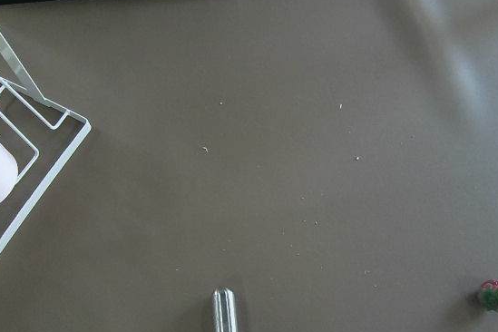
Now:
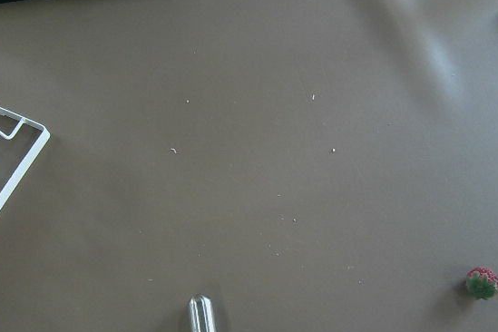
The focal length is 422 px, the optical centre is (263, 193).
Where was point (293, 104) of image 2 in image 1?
[321, 112]
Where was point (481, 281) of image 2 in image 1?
[493, 293]
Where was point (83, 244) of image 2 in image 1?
[117, 232]
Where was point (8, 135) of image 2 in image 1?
[53, 125]
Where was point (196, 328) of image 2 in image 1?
[218, 318]
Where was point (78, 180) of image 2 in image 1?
[115, 172]
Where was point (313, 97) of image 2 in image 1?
[340, 106]
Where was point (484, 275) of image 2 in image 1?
[497, 287]
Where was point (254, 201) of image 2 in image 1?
[279, 202]
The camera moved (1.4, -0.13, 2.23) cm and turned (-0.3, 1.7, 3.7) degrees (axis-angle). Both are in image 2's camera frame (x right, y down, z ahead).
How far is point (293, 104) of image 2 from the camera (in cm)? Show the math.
In image 1: (321, 112)
Lens distortion: small
Corrected for the turn = (321, 112) rotated by (0.3, -1.7, -3.7) degrees = (303, 107)
Disparity in x = 303 − 293 = 10 px
Pixels from centre = 303 − 263 = 40 px
Depth = (focal length × move right − pixels from centre × move ahead) ÷ disparity = (422 × 1.4 − 40 × 2.23) ÷ 10 = (590.8 − 89.2) ÷ 10 = 501.6 ÷ 10 = 50.2 cm
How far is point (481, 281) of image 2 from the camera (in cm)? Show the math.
In image 1: (493, 293)
Lens distortion: small
Corrected for the turn = (493, 293) rotated by (0.3, -1.7, -3.7) degrees = (483, 275)
Disparity in y = 275 − 281 = -6 px, too small to triangulate
Depth by eye ≈ 41.9 cm
